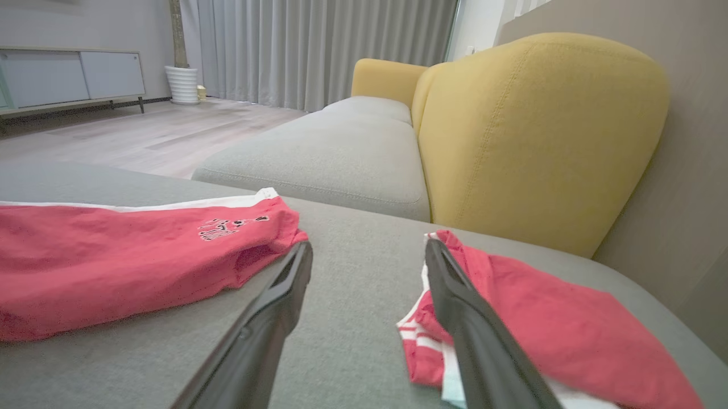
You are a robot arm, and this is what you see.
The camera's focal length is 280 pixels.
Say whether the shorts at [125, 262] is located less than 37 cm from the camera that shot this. yes
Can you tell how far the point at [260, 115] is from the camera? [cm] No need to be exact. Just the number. 304
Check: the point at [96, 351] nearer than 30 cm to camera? yes
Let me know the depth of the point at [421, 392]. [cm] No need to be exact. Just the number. 19
